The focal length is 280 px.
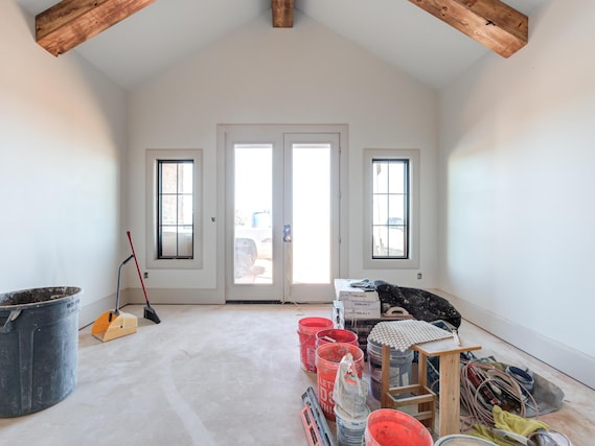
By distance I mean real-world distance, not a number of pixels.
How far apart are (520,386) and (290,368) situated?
1548mm

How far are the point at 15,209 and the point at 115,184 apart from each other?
143 centimetres

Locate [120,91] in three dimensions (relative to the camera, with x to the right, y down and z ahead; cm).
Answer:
(-240, -178, 365)

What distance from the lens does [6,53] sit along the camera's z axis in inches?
83.7

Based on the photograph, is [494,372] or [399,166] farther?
[399,166]

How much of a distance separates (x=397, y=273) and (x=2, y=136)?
442cm

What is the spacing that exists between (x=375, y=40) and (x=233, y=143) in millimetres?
2283

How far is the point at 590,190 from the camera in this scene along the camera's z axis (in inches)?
83.3

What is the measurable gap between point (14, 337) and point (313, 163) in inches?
135

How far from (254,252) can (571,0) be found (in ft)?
12.6

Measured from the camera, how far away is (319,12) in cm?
366

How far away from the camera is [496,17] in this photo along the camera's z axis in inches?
100

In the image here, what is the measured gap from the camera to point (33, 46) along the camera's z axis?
237cm

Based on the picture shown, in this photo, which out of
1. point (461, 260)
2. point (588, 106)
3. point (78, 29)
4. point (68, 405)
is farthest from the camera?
point (461, 260)

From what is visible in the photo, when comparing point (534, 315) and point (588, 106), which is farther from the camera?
point (534, 315)

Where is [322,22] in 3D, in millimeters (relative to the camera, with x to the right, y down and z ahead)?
(331, -2740, 3822)

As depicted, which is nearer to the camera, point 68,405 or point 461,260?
point 68,405

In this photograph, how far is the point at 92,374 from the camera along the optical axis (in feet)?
6.83

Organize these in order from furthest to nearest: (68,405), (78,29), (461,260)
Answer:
(461,260) > (78,29) > (68,405)

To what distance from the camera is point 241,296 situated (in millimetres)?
3887

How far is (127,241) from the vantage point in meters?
3.79

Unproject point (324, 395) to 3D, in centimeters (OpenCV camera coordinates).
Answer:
(16, 105, 171)

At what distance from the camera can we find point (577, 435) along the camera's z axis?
64.4 inches
